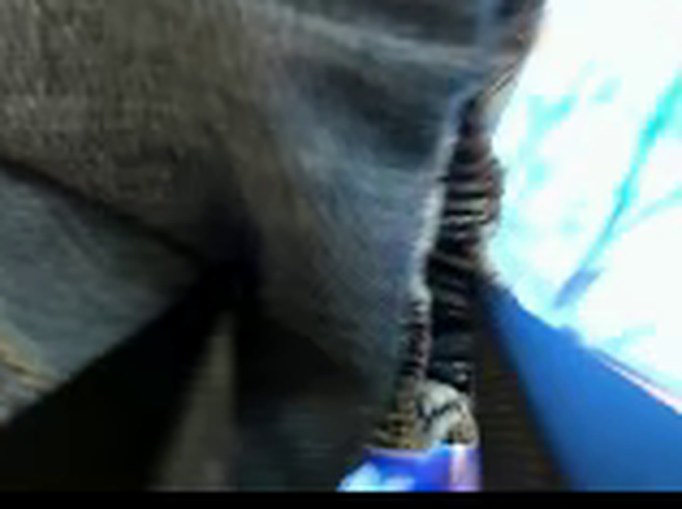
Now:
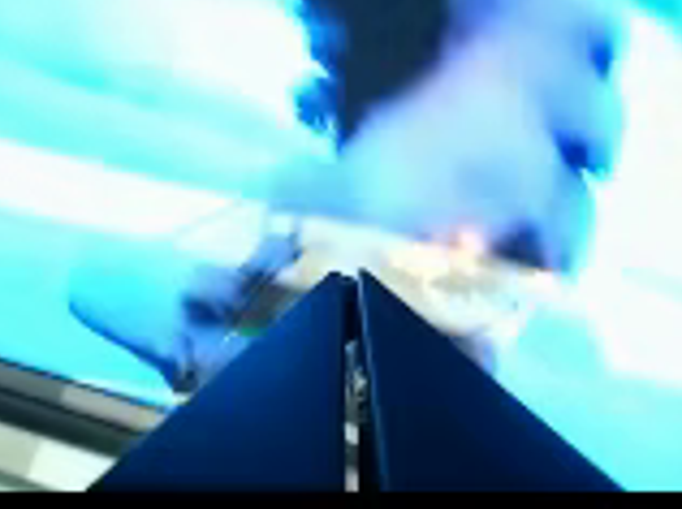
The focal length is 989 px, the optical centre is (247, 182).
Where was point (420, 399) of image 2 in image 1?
on the gripper
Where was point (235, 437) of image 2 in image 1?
on the gripper
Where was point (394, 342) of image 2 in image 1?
on the gripper
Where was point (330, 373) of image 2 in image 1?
on the gripper
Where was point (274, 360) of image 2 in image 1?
on the gripper
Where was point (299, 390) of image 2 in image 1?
on the gripper
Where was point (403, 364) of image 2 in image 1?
on the gripper
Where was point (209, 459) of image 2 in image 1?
on the gripper
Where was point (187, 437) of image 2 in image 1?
on the gripper
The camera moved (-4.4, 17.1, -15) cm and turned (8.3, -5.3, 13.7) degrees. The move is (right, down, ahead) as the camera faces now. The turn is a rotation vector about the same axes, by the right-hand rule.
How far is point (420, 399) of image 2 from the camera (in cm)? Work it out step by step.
Same point in image 1: it moves with the camera, so can't triangulate
Estimated depth ≈ 11.6 cm
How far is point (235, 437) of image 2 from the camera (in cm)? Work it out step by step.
Same point in image 1: it moves with the camera, so can't triangulate
Estimated depth ≈ 10.7 cm
